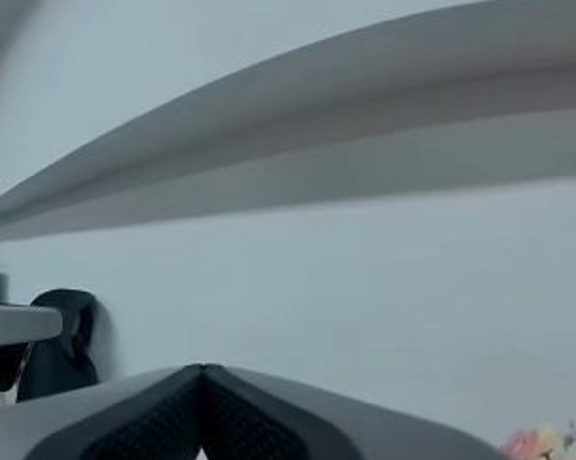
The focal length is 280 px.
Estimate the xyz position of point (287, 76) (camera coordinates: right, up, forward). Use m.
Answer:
(0.006, 0.204, 0.363)

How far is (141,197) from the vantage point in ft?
2.06

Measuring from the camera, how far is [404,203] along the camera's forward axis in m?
0.41

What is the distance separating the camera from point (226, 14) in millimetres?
354

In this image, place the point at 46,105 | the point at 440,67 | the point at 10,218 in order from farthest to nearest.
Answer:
the point at 10,218 → the point at 46,105 → the point at 440,67

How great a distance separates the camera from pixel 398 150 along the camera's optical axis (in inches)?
16.59

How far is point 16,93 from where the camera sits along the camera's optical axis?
2.830 feet

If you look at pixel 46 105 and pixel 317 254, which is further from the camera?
pixel 46 105

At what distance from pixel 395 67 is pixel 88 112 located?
23.02 inches

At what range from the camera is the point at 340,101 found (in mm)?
446

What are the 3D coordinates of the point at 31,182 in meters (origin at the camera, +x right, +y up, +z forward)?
(-0.801, 0.158, 0.669)

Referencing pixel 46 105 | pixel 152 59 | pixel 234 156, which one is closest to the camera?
pixel 152 59

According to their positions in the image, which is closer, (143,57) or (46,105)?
(143,57)

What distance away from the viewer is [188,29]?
383 mm

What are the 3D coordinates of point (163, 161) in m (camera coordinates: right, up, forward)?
(-0.280, 0.161, 0.605)

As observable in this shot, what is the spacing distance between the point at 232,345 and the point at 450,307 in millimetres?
354

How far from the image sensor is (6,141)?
2.676ft

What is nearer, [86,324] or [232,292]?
[232,292]

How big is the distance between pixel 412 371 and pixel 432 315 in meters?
0.08

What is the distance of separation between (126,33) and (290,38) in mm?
424

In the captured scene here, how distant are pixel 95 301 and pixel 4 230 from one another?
114.3cm

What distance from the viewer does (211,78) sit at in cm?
35.0

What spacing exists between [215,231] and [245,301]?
0.14m
